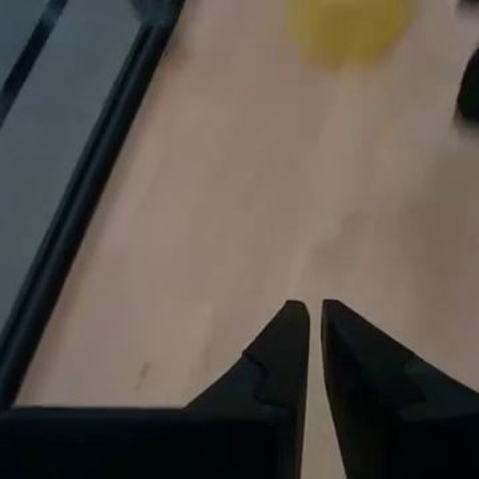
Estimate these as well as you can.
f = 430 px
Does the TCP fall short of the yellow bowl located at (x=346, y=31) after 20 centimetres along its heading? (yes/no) yes
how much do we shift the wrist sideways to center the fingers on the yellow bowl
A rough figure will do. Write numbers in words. right: five centimetres
